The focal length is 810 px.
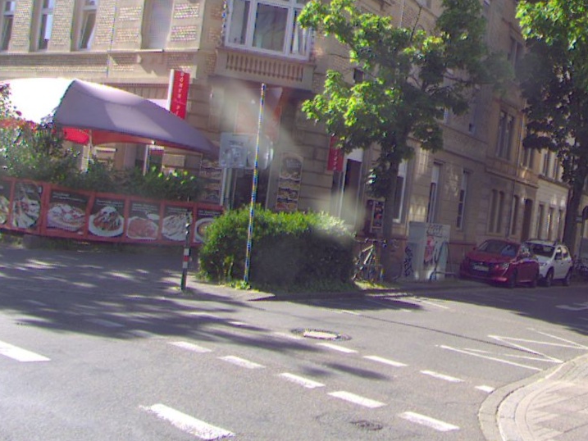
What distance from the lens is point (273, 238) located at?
14.5 metres

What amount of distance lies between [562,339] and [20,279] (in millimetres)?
8519

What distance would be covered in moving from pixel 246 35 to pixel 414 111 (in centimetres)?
578

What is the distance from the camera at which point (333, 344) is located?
383 inches

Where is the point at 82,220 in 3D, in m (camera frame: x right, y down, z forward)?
(-4.22, 0.00, 17.53)

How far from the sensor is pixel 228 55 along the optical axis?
22199 millimetres

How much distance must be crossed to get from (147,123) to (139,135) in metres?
0.93

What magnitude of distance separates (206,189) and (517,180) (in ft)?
66.9

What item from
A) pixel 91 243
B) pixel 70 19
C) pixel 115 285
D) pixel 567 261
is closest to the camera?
pixel 115 285

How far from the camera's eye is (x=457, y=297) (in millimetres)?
19465

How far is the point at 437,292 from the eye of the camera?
20089 mm

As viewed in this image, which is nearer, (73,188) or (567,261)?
(73,188)

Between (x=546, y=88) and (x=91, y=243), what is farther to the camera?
(x=546, y=88)

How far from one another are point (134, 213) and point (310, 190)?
6242 millimetres

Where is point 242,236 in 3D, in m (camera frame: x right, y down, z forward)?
(-0.85, 0.27, 14.55)

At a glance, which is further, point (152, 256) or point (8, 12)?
point (8, 12)

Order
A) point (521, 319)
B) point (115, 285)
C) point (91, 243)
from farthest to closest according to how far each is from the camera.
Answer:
1. point (91, 243)
2. point (521, 319)
3. point (115, 285)

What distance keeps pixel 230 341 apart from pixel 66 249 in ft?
29.9

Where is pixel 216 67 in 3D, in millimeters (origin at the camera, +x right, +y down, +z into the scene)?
(-2002, -3970, 22528)

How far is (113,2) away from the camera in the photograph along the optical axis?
26.0 m

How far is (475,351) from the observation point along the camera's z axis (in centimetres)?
1060

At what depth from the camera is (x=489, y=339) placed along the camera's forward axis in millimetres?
11949

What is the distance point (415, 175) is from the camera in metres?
29.1
